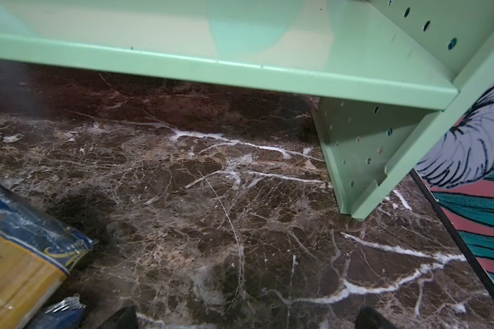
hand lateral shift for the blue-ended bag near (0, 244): 13.5 cm to the left
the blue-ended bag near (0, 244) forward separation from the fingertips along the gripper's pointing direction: 3.7 cm
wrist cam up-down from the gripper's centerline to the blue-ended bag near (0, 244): 0.9 cm up
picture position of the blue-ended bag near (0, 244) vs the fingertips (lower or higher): higher
